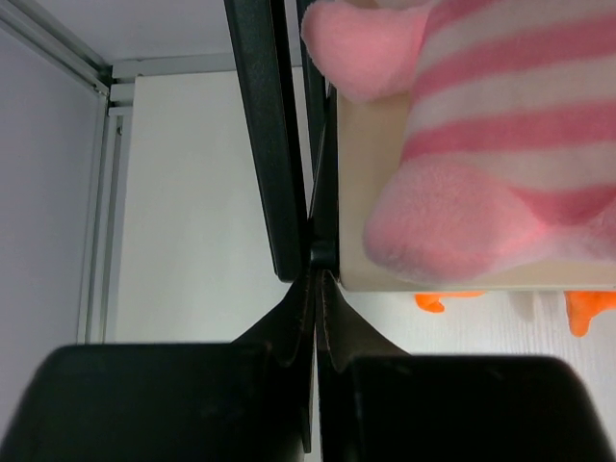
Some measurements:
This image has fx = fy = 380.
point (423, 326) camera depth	33.2 centimeters
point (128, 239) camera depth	40.5 centimeters
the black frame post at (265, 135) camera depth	11.1 centimeters
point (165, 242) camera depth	39.9 centimeters
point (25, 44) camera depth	38.4 centimeters
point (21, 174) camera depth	37.5 centimeters
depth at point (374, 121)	13.0 centimeters
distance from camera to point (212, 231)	39.4 centimeters
